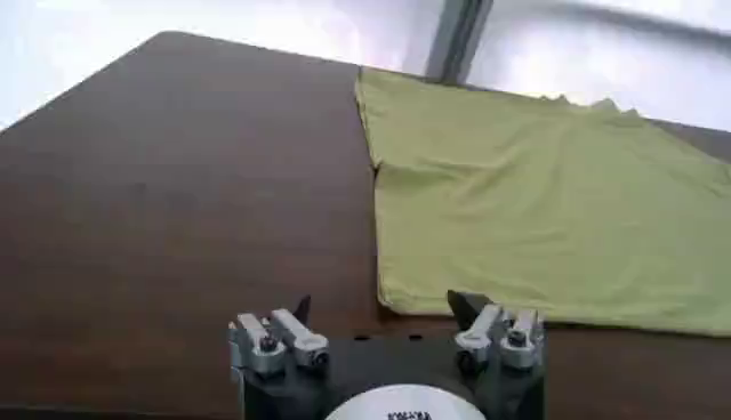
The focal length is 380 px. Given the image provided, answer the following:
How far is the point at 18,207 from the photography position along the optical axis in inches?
11.35

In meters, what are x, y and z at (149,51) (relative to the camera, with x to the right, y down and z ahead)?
(-0.333, -0.247, 0.582)

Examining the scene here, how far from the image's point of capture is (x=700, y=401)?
0.792ft

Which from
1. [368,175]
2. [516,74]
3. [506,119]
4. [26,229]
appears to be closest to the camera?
[26,229]

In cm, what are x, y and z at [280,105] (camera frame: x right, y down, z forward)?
(-10.9, -13.8, 49.7)

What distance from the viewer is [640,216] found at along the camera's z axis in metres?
0.411

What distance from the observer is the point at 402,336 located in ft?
0.798

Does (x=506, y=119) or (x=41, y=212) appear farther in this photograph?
(x=506, y=119)

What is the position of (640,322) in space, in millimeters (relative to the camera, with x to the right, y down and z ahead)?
(211, 85, 285)

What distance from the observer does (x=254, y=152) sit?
398mm

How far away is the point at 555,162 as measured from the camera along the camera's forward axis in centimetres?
48.1

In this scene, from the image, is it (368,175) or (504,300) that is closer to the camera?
(504,300)

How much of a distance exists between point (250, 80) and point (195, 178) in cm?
26.1

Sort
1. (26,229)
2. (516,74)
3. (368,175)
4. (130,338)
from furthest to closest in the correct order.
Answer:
(516,74)
(368,175)
(26,229)
(130,338)

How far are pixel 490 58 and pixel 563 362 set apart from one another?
29.86 inches

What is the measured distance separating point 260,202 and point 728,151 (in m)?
0.730

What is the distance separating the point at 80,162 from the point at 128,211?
0.092 metres

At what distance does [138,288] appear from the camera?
9.70 inches

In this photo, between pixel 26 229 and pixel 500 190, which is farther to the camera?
pixel 500 190

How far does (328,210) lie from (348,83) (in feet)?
1.079

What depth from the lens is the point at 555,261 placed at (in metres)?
0.324

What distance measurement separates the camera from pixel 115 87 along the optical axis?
1.545 ft

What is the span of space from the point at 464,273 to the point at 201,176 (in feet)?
0.819
